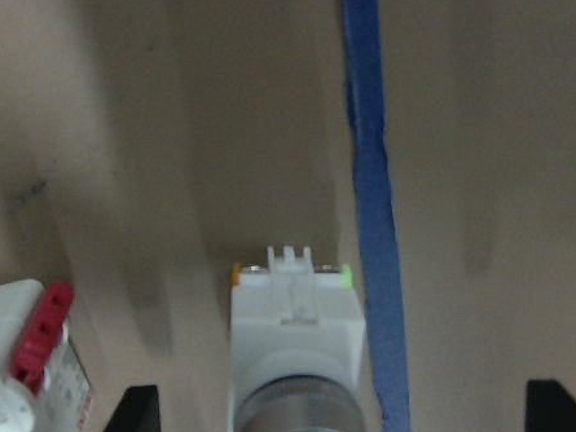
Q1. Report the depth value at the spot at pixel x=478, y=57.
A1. 14.3 cm.

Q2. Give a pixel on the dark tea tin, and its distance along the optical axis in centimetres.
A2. Not in view.

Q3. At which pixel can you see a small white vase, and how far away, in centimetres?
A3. Not in frame.

